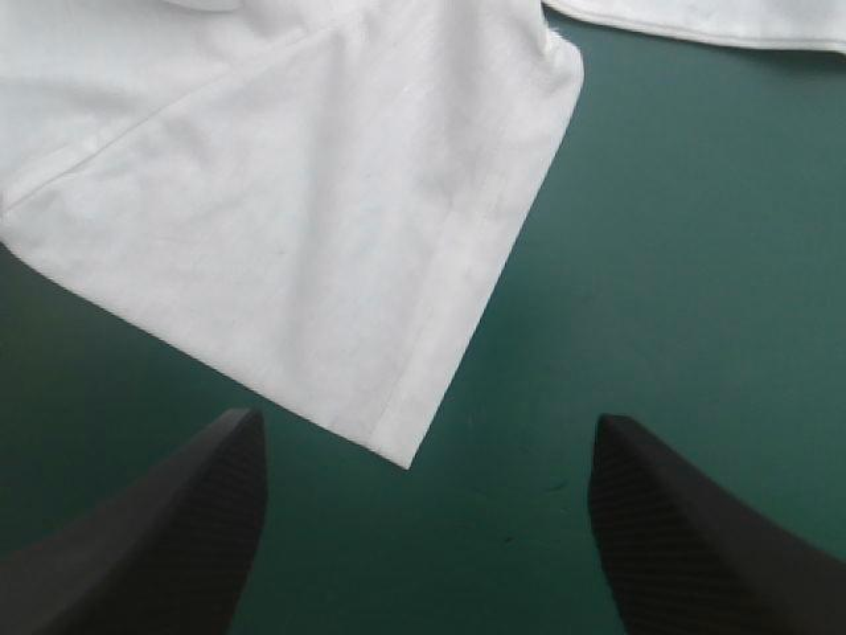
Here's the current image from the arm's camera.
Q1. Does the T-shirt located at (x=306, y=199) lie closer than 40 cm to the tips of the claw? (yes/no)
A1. Yes.

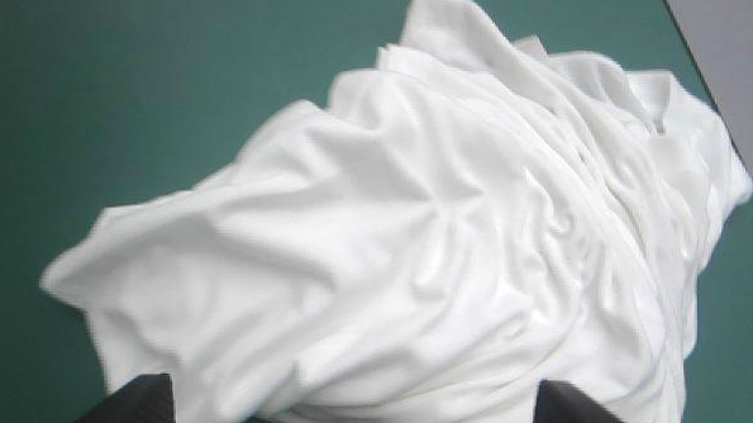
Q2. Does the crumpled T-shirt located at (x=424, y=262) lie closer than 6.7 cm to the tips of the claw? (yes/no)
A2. No.

